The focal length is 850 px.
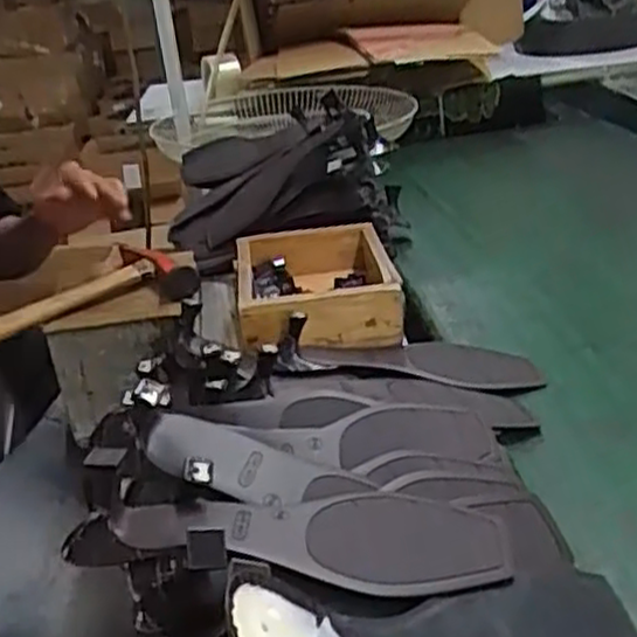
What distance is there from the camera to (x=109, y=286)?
892 mm

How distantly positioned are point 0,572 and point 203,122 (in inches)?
46.67

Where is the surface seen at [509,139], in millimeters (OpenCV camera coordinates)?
(358, -336, 1583)

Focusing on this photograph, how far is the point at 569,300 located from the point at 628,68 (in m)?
1.123

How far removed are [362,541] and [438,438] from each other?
0.151 m

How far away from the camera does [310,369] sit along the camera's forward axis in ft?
2.431

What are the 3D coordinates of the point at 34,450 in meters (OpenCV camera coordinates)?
(-0.327, 0.152, 0.978)

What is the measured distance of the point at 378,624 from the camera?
1.352 feet

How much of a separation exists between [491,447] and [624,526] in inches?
4.06

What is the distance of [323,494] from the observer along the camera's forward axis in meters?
0.504

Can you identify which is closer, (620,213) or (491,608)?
(491,608)

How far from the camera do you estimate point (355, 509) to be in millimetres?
490

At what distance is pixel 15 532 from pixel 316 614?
20.72 inches

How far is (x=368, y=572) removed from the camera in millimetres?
438

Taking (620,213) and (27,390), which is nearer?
(27,390)

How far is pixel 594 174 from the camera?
4.079ft

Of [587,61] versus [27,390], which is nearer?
[27,390]

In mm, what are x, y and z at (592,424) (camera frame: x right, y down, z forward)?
(224, 87, 697)

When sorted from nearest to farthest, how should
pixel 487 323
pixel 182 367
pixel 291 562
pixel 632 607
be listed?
pixel 291 562 < pixel 632 607 < pixel 182 367 < pixel 487 323

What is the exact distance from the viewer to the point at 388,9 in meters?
1.972

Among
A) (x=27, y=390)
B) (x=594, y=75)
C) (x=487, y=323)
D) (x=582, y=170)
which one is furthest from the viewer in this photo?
(x=594, y=75)

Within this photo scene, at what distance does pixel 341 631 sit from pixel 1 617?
0.515 meters

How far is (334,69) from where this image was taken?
5.330ft
